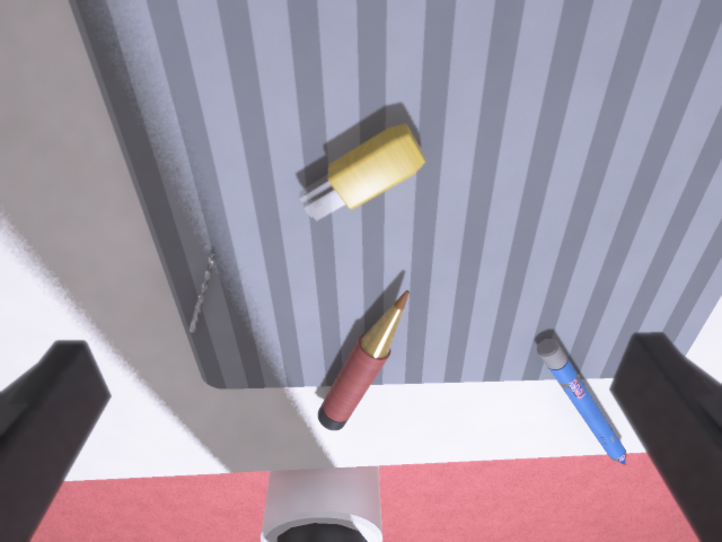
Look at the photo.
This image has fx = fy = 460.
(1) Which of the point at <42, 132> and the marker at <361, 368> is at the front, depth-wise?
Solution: Closer: the point at <42, 132>
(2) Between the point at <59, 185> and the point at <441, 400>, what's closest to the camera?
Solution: The point at <59, 185> is nearer the lens.
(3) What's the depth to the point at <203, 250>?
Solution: Estimated at 20.2 cm.
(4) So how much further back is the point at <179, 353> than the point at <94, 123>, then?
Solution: by 7.5 cm
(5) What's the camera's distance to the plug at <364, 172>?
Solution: I'd estimate 16.6 cm.
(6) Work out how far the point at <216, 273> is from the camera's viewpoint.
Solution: Estimated at 21.0 cm.
